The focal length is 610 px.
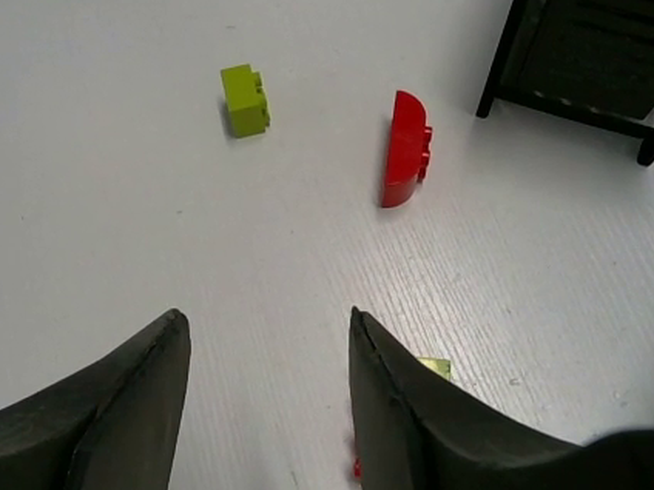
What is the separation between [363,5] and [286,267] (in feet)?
0.66

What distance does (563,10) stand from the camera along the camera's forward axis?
303 mm

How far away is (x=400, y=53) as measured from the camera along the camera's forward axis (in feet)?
1.35

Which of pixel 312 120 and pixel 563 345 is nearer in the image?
pixel 563 345

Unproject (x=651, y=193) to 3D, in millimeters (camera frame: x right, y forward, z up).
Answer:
(192, 368, 31)

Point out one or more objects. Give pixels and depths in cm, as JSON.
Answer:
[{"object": "black bin", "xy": [640, 3], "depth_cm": 28.4}]

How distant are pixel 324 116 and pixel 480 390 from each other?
0.20 meters

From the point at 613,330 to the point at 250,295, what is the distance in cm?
20.4

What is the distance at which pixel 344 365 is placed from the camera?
0.34 metres

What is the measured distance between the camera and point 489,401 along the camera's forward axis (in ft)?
1.07

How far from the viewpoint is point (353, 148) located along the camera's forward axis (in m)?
0.39

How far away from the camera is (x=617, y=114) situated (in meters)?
0.37

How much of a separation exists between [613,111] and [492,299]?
13.3cm

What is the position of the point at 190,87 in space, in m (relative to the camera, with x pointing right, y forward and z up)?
(-0.093, 0.409, 0.108)

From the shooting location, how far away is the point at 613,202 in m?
0.37

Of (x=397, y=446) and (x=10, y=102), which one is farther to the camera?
(x=10, y=102)

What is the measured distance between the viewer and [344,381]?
333mm
